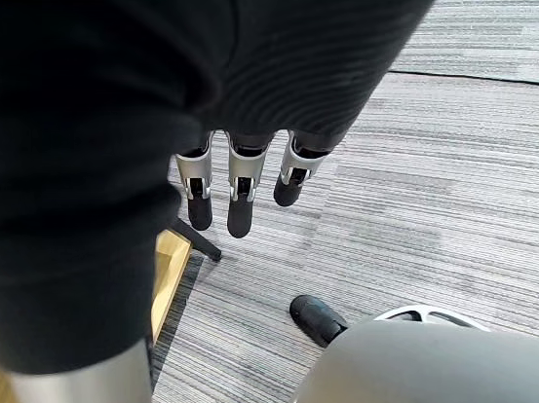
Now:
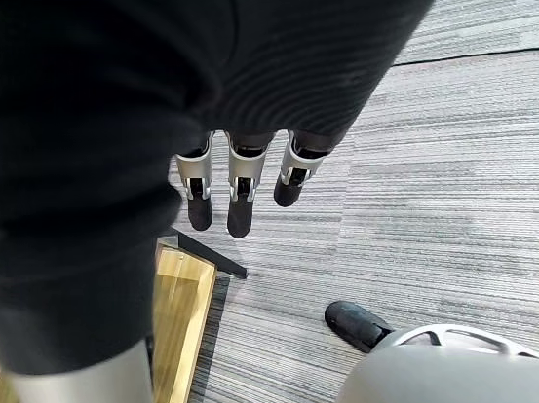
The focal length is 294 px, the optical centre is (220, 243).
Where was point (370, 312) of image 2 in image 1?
[332, 310]
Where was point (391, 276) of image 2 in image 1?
[357, 278]
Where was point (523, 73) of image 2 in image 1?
[514, 104]
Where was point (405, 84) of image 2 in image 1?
[404, 93]
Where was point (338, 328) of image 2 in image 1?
[300, 320]
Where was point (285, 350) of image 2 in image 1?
[246, 335]
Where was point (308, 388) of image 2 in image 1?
[263, 373]
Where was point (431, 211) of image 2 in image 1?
[404, 222]
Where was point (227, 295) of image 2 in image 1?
[198, 274]
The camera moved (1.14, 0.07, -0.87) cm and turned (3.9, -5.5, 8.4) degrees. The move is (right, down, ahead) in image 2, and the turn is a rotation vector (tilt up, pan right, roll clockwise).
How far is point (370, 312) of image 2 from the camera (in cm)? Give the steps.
In image 1: (332, 310)
Lens distortion: small
Without the rotation = (332, 310) rotated by (-3.9, 5.5, -8.4) degrees = (379, 314)
Parallax in x = 379 - 370 = 9 px, too small to triangulate
Estimated depth ≈ 52.5 cm
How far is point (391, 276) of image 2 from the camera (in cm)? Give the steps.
In image 1: (357, 278)
Lens distortion: small
Without the rotation = (357, 278) rotated by (-3.9, 5.5, -8.4) degrees = (400, 277)
Parallax in x = 400 - 391 = 9 px, too small to triangulate
Estimated depth ≈ 52.9 cm
